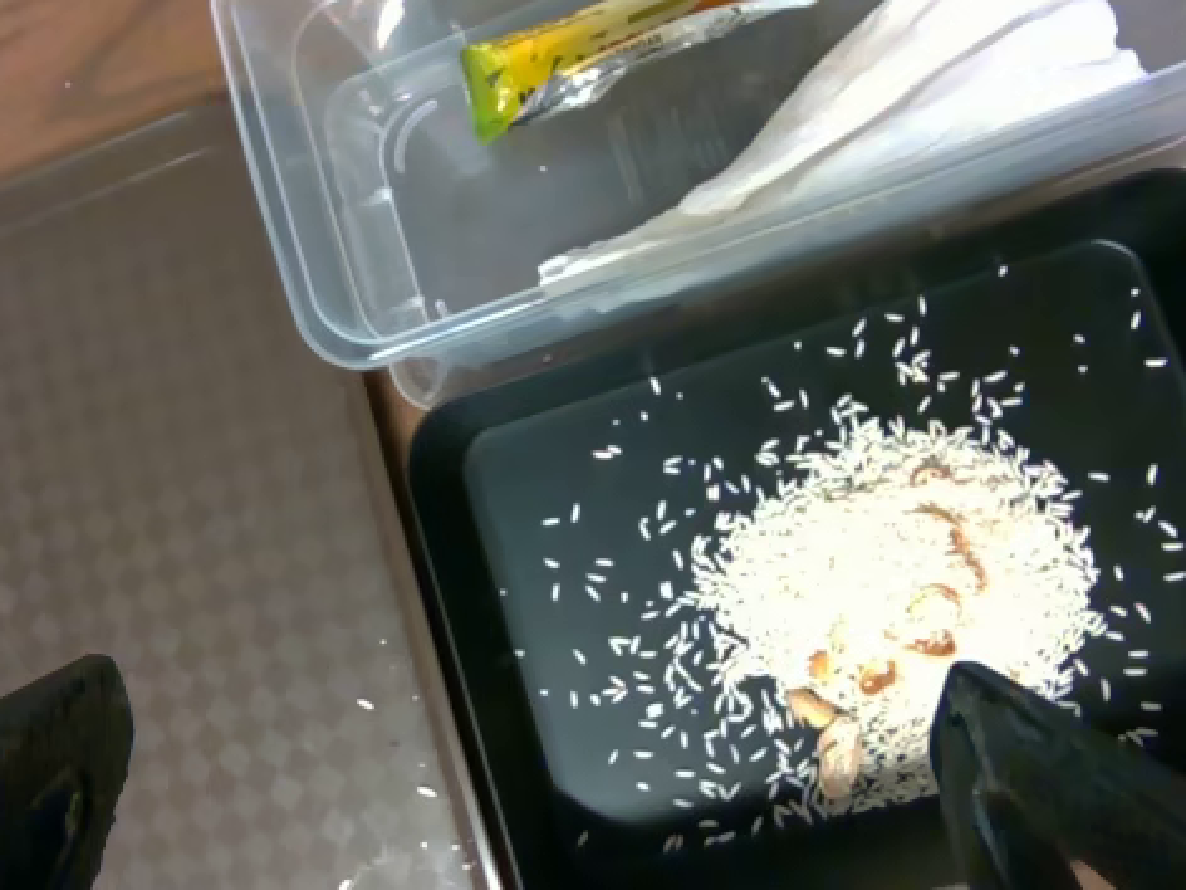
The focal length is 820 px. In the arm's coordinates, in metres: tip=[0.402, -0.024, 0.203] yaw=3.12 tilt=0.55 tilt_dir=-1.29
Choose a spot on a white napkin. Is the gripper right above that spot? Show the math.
White napkin: at (971, 56)
Spot straight below the gripper: (623, 581)
Gap right in the image: about 0.119 m
Gap up in the image: about 0.179 m
Image right, in the arm's axes = (cos(yaw), sin(yaw)) = (cos(3.12), sin(3.12)) = (-1.000, 0.022)
Image up, in the arm's axes = (-sin(yaw), cos(yaw)) = (-0.022, -1.000)
Move = gap right * image right + gap up * image up = 0.119 * (-1.000, 0.022) + 0.179 * (-0.022, -1.000) = (-0.123, -0.176) m
Goal = tip + move = (0.402, -0.024) + (-0.123, -0.176) = (0.279, -0.200) m
Length of the move = sqrt((-0.123)^2 + (-0.176)^2) = 0.215 m
Lined up (within 0.02 m)? 0.215 >= 0.02, so no
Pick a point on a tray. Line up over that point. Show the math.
Tray: at (1149, 247)
Spot straight below the gripper: (623, 581)
Gap right in the image: about 0.177 m
Gap up in the image: about 0.114 m
Image right, in the arm's axes = (cos(yaw), sin(yaw)) = (cos(3.12), sin(3.12)) = (-1.000, 0.022)
Image up, in the arm's axes = (-sin(yaw), cos(yaw)) = (-0.022, -1.000)
Move = gap right * image right + gap up * image up = 0.177 * (-1.000, 0.022) + 0.114 * (-0.022, -1.000) = (-0.180, -0.110) m
Goal = tip + move = (0.402, -0.024) + (-0.180, -0.110) = (0.222, -0.134) m
Length of the move = sqrt((-0.180)^2 + (-0.110)^2) = 0.211 m
Lined up to begin with (within 0.02 m)? 0.211 >= 0.02, so no
